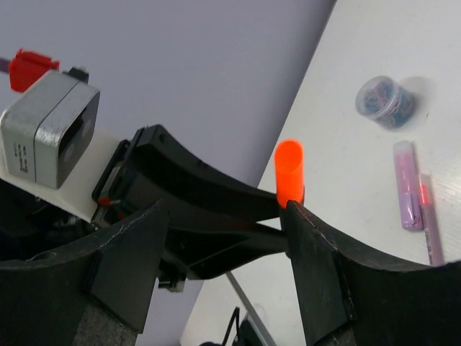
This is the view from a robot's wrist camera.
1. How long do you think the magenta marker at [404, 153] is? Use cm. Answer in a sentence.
I'd guess 11.7 centimeters.
